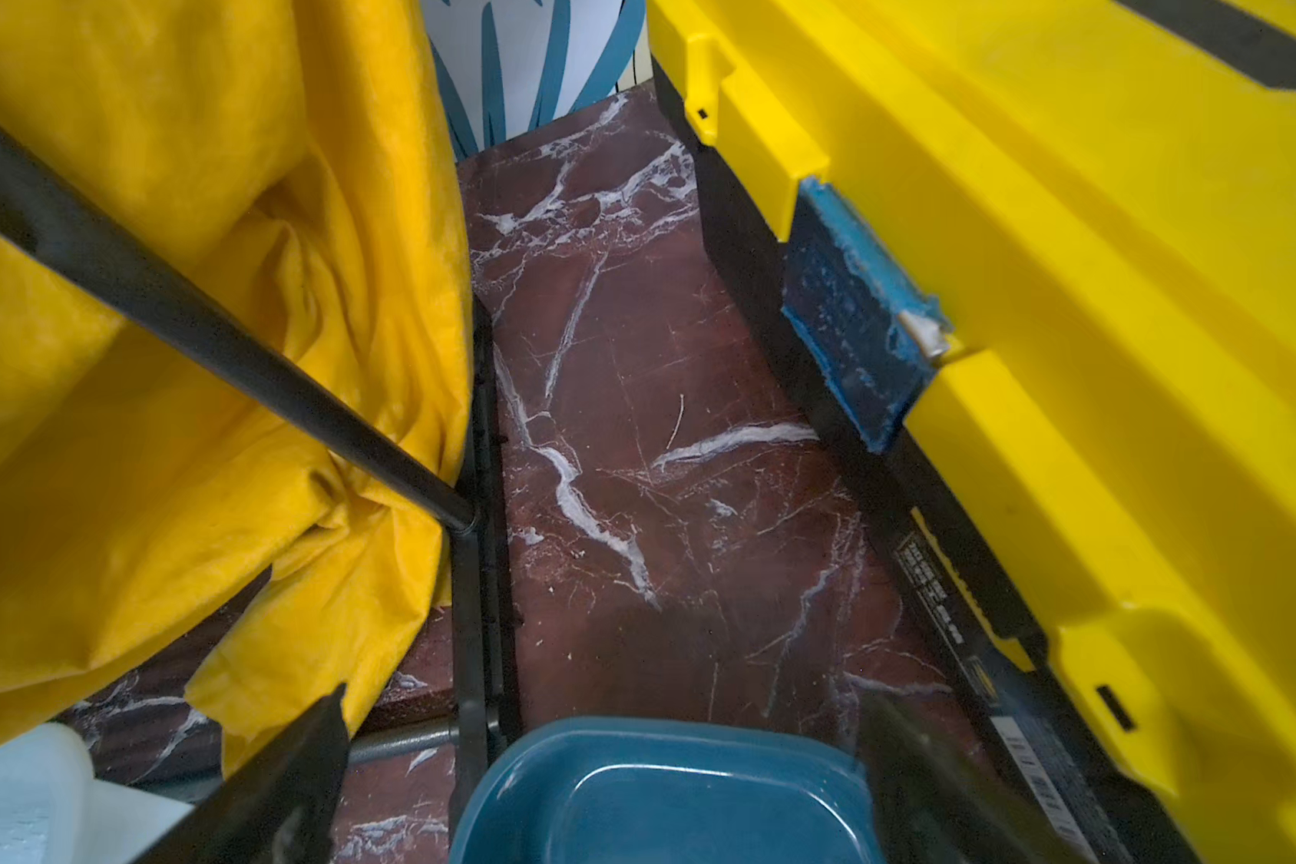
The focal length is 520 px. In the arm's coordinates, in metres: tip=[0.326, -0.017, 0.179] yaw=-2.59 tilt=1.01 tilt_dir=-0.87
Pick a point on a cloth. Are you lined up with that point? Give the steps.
Cloth: at (94, 491)
Spot straight below the gripper: (668, 733)
Gap right in the picture ≈ -0.180 m
Gap up in the picture ≈ 0.064 m
Picture right, in the arm's axes = (cos(yaw), sin(yaw)) = (cos(-2.59), sin(-2.59)) = (-0.852, -0.524)
Picture up, in the arm's axes = (-sin(yaw), cos(yaw)) = (0.524, -0.852)
Move = gap right · picture right + gap up · picture up = -0.180 · (-0.852, -0.524) + 0.064 · (0.524, -0.852) = (0.187, 0.040) m
Goal = tip + move = (0.326, -0.017) + (0.187, 0.040) = (0.513, 0.023) m
Length of the move = √(0.187² + 0.040²) = 0.191 m
Lined up (within 0.02 m)? 0.191 ≥ 0.02, so no
